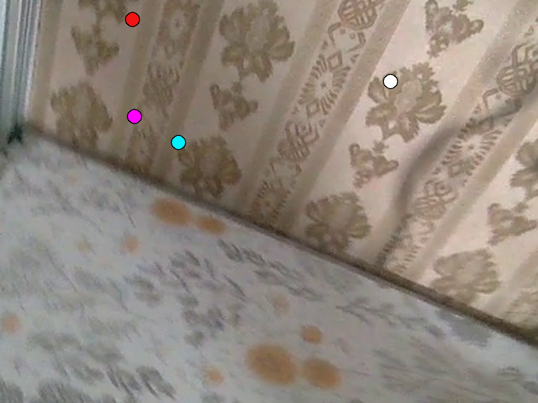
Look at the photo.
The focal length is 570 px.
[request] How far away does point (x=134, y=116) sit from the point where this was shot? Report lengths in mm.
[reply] 560
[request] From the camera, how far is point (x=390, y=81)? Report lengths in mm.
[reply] 506
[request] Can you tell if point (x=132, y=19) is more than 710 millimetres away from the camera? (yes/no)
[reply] No.
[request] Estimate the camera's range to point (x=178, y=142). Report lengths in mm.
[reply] 566
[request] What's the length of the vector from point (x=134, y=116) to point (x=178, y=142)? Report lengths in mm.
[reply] 52
